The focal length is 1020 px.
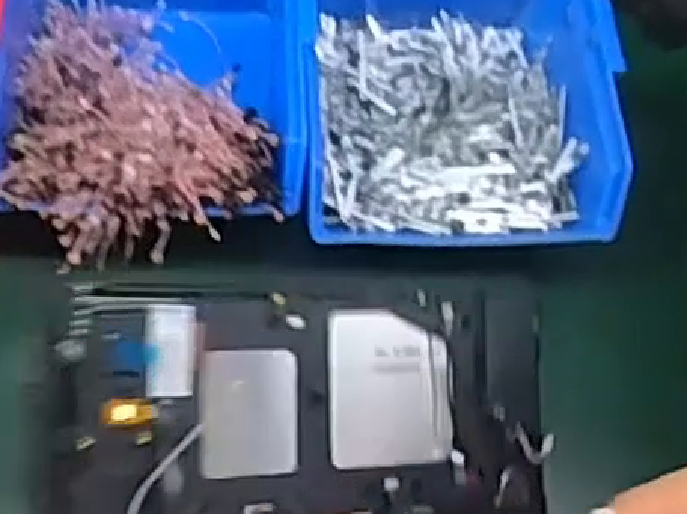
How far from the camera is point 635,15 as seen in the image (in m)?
0.509

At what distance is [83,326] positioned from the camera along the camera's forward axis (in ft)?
0.756

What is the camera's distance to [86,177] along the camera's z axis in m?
0.386

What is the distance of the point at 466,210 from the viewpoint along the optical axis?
1.398 feet

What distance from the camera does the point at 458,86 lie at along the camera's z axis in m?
0.449

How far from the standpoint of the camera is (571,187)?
16.91 inches

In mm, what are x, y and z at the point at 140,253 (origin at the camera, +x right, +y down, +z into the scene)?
(-77, -1, 383)

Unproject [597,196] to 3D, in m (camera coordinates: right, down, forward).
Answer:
(0.100, -0.024, 0.416)

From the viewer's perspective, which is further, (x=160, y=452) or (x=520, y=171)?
(x=520, y=171)

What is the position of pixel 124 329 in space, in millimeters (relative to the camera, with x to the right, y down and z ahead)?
(-52, 17, 236)

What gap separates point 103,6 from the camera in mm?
447

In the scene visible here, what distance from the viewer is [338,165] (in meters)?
0.435

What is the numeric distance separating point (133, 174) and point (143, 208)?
0.019 meters

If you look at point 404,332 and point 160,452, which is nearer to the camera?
point 160,452

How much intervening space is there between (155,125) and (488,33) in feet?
0.567

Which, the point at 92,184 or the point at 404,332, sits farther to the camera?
the point at 92,184

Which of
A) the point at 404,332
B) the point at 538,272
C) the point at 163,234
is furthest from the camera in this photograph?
the point at 538,272

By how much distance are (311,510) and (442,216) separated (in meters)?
0.187

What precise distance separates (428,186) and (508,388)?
14.4 cm

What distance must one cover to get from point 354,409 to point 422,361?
2.6 centimetres

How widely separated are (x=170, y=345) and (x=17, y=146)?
6.92 inches

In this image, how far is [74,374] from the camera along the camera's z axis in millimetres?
230

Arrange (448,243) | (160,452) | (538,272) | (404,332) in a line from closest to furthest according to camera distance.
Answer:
(160,452) → (404,332) → (448,243) → (538,272)
